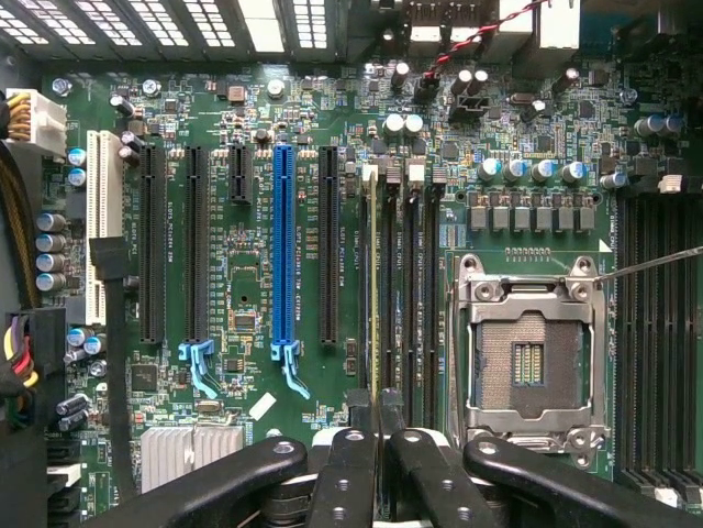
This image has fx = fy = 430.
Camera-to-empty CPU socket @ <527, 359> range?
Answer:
205 mm
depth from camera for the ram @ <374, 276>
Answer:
199 mm
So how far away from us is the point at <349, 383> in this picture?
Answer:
205 mm
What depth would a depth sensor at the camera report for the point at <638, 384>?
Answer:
207 mm
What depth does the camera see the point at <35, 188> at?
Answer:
198 mm
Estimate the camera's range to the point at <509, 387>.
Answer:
204 mm
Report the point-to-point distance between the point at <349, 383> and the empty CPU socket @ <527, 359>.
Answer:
85 mm
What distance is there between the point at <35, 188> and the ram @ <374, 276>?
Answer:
161 mm
